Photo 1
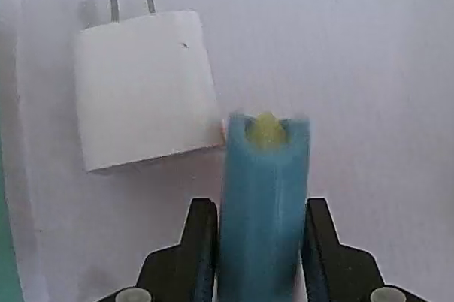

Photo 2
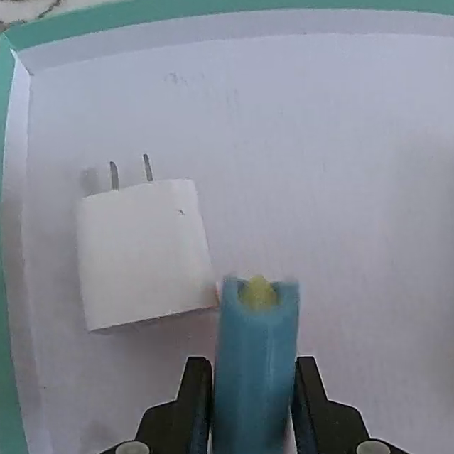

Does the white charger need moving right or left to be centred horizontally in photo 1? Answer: Right.
